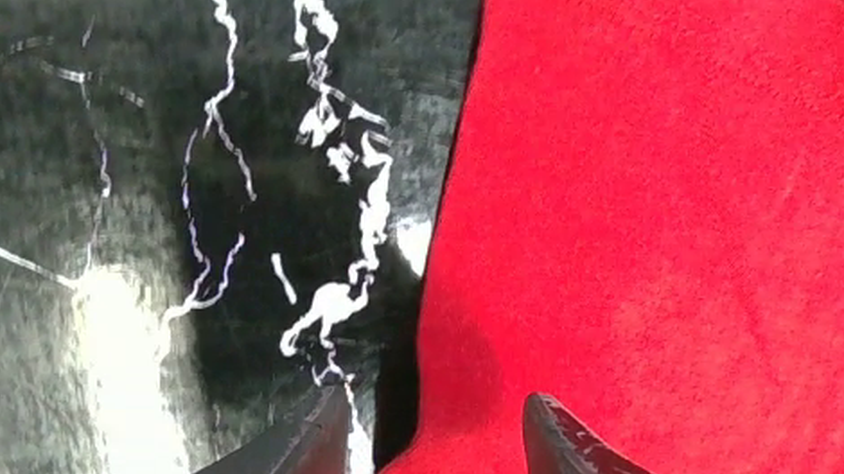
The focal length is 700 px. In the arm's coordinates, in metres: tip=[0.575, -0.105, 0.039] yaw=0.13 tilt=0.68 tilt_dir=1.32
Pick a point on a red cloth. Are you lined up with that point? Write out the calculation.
Red cloth: at (726, 228)
Going straight down, the gripper lands at: (412, 376)
Offset right in the picture ≈ 0.082 m
Offset up in the picture ≈ 0.035 m
Picture right, in the arm's axes = (cos(yaw), sin(yaw)) = (cos(0.13), sin(0.13)) = (0.992, 0.130)
Picture up, in the arm's axes = (-sin(yaw), cos(yaw)) = (-0.130, 0.992)
Move = offset right · picture right + offset up · picture up = 0.082 · (0.992, 0.130) + 0.035 · (-0.130, 0.992) = (0.077, 0.045) m
Goal = tip + move = (0.575, -0.105) + (0.077, 0.045) = (0.652, -0.060) m
Length of the move = √(0.077² + 0.045²) = 0.089 m
Lined up (within 0.02 m)? 0.089 ≥ 0.02, so no
